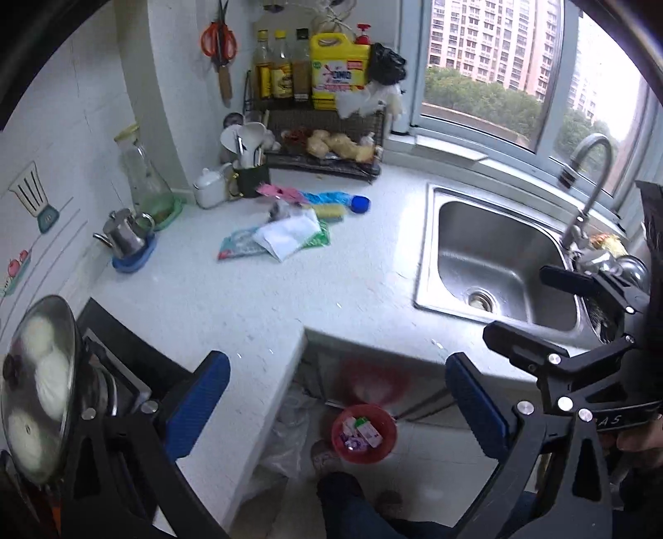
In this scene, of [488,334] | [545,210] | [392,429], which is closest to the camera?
[488,334]

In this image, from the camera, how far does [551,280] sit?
0.151m

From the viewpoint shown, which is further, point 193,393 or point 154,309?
point 154,309

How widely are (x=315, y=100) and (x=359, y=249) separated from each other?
0.402 metres

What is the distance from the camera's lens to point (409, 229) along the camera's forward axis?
50.0cm

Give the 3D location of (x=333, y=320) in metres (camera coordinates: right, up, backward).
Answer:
(-0.002, -0.062, -0.371)

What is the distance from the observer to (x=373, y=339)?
1.155 feet

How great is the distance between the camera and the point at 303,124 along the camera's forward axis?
61.2 cm

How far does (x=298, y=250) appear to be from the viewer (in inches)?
18.10

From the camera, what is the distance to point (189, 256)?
455 millimetres

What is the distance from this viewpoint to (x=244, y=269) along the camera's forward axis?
0.434 metres

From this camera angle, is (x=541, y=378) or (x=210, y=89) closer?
(x=541, y=378)

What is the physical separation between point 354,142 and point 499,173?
17.00 inches

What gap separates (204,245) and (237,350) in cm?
25.4

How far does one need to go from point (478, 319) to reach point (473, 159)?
480mm

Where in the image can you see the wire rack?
(291, 163)

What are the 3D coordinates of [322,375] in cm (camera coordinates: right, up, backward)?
(-3.1, -23.6, -58.8)

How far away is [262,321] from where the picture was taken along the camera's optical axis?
1.213 ft
